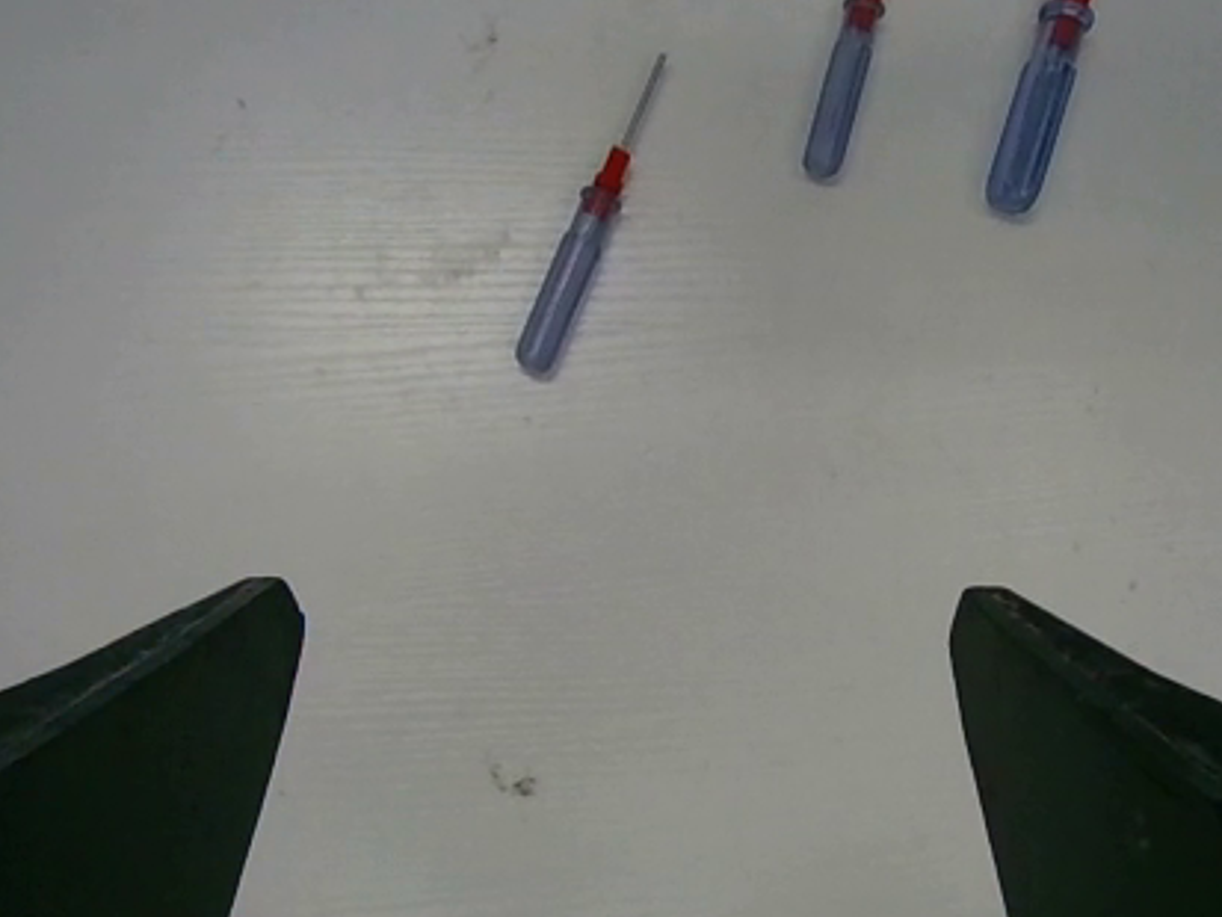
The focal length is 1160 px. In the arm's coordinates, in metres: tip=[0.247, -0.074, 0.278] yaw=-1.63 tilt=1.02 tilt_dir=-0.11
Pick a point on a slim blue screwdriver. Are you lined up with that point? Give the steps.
Slim blue screwdriver: pixel (575, 264)
Where the gripper would land if lowered straight down: (593, 621)
Error right in the picture ≈ -0.008 m
Error up in the picture ≈ 0.126 m
Picture right, in the arm's axes = (cos(yaw), sin(yaw)) = (cos(-1.63), sin(-1.63)) = (-0.059, -0.998)
Picture up, in the arm's axes = (-sin(yaw), cos(yaw)) = (0.998, -0.059)
Move = error right * picture right + error up * picture up = -0.008 * (-0.059, -0.998) + 0.126 * (0.998, -0.059) = (0.126, 0.001) m
Goal = tip + move = (0.247, -0.074) + (0.126, 0.001) = (0.373, -0.073) m
Length of the move = sqrt(0.126^2 + 0.001^2) = 0.126 m
Lined up (within 0.02 m)? 0.126 >= 0.02, so no
